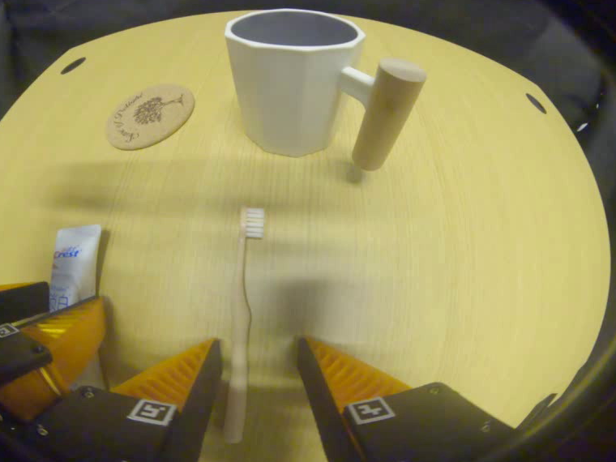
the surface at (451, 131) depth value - 22 centimeters
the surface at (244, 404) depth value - 13 centimeters
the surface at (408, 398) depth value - 7 centimeters
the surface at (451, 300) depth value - 17 centimeters
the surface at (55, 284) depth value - 11 centimeters
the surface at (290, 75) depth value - 11 centimeters
